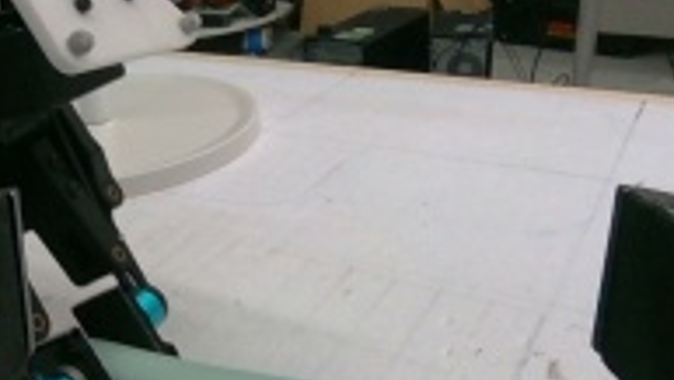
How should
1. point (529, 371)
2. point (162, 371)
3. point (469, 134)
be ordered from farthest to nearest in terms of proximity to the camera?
point (469, 134)
point (529, 371)
point (162, 371)

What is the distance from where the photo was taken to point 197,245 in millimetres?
339

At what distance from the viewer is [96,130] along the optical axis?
1.471 feet

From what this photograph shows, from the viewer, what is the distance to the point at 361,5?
8.271 feet

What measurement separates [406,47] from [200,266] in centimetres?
159.4

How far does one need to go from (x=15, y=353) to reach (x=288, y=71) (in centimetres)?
49.5

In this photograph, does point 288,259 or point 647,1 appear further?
point 647,1

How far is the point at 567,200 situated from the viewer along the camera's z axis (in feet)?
1.217

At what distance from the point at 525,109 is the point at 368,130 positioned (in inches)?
3.87

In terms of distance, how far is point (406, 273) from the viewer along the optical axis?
0.314 m

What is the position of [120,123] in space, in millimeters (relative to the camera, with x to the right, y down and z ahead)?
(-135, -41, 460)

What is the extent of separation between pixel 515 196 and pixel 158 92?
255mm

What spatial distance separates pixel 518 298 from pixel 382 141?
0.551 ft

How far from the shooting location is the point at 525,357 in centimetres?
26.6

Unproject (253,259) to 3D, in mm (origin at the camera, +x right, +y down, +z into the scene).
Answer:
(-37, 30, 328)

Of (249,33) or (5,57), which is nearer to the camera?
(5,57)

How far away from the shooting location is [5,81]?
0.182m

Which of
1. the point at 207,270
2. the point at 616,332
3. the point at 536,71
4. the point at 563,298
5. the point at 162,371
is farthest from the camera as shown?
the point at 536,71

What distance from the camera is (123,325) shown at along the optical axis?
232 millimetres

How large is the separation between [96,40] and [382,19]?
1840mm

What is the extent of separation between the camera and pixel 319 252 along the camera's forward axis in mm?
331

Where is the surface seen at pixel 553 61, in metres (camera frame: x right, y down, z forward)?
(0.663, -0.402, 2.486)

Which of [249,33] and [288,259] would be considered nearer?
[288,259]
